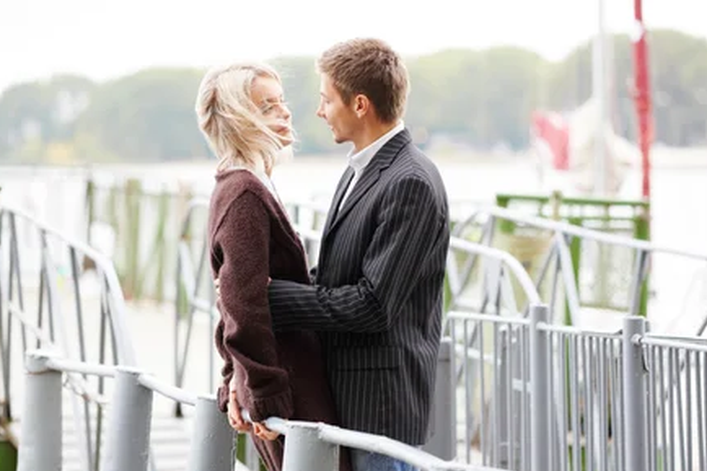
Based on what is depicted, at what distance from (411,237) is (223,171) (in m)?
0.43

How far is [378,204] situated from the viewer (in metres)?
4.61

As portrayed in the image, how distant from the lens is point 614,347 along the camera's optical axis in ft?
21.7

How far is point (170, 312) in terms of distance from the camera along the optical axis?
863 inches

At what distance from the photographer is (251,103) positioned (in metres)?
4.82

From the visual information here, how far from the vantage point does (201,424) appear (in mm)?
5150

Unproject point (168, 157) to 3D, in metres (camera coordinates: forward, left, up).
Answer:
(51.33, 3.84, 1.63)

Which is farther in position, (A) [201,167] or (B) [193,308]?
(A) [201,167]

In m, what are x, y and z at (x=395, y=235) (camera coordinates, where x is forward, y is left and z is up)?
(4.56, -0.08, 0.00)

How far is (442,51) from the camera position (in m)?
56.8

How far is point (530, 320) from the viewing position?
758 centimetres

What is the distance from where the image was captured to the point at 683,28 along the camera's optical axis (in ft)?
186

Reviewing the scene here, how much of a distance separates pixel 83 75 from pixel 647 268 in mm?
40185

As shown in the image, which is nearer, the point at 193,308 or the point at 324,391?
the point at 324,391

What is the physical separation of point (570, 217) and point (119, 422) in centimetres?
785

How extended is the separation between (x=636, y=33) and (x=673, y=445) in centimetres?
1713

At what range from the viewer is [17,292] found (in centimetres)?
1199

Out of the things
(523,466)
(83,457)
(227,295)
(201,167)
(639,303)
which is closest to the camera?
(227,295)

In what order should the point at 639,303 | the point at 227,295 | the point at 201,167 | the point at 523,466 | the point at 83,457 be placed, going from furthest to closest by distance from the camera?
the point at 201,167 > the point at 639,303 > the point at 83,457 > the point at 523,466 > the point at 227,295

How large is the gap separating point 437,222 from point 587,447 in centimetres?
227

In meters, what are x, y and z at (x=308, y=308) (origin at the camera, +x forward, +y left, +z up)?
(4.69, 0.09, -0.14)

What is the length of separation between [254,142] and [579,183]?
2691 centimetres

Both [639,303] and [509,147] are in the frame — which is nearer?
[639,303]
